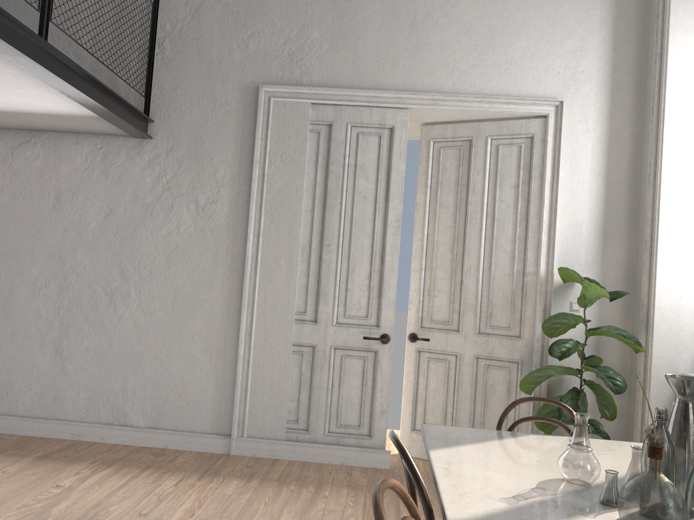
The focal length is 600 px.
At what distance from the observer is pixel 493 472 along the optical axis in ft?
6.52

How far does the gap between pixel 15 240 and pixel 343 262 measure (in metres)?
2.69

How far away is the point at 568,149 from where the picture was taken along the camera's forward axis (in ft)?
15.3

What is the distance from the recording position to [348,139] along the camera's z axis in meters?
4.78

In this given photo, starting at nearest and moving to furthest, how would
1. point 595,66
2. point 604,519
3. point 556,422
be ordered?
point 604,519 < point 556,422 < point 595,66

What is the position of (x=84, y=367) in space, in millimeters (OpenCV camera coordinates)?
(-2104, 825, 4816)

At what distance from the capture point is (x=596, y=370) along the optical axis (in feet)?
13.2

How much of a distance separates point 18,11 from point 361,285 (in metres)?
3.64

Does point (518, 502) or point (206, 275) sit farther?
point (206, 275)

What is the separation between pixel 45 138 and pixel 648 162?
470 centimetres

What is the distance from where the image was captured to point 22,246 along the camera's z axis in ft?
16.1

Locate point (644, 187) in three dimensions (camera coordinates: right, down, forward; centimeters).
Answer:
(223, -58, 451)

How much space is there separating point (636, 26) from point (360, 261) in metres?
2.81

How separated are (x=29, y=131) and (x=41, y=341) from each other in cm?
173

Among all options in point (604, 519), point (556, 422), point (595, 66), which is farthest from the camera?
point (595, 66)

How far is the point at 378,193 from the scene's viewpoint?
4.76m

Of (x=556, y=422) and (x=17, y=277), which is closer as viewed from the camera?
(x=556, y=422)

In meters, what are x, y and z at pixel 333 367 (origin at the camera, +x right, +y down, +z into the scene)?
(-0.10, 0.80, 4.73)

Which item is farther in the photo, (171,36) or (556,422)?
(171,36)

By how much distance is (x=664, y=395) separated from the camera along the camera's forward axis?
4.17 metres

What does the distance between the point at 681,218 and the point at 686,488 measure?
9.93 ft

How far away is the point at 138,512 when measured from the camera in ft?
11.2

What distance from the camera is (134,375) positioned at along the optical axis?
4.79m
